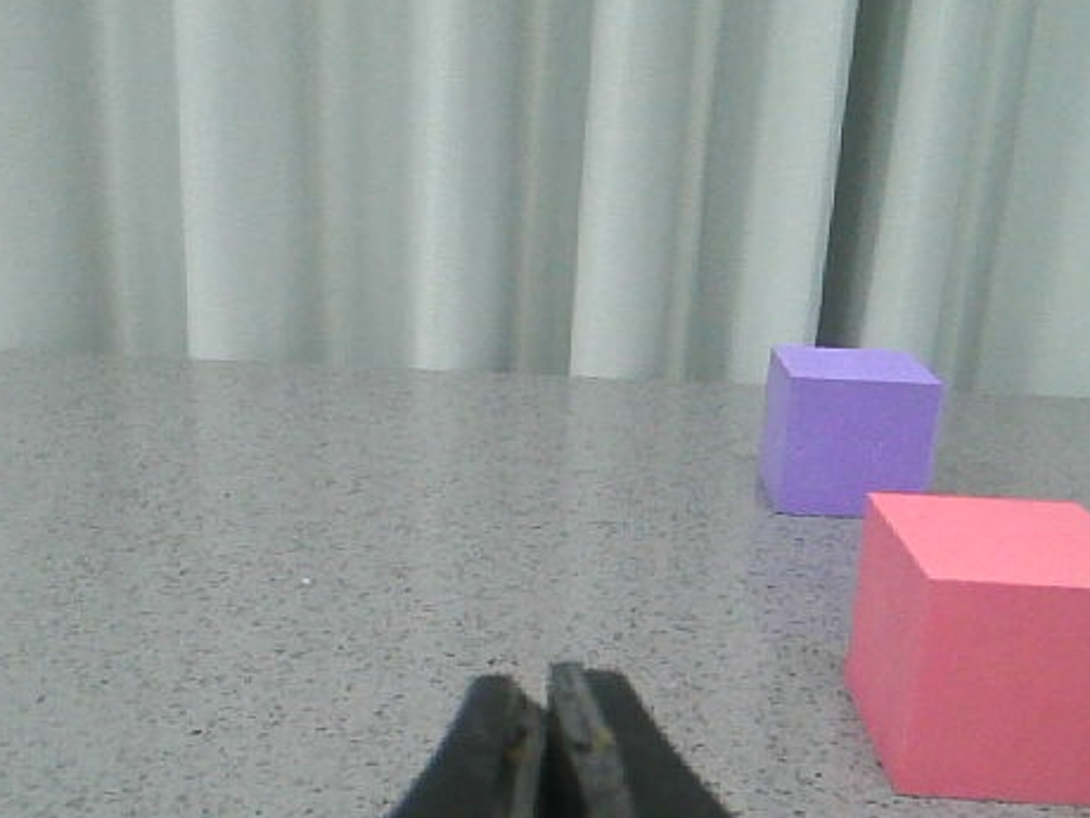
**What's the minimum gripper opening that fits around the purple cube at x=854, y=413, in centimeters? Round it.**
About 7 cm.

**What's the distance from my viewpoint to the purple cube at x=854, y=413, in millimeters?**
475 mm.

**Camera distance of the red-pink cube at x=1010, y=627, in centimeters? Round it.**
The camera is 28 cm from the red-pink cube at x=1010, y=627.

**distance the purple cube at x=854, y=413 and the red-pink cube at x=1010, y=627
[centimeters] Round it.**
Somewhere around 20 cm.

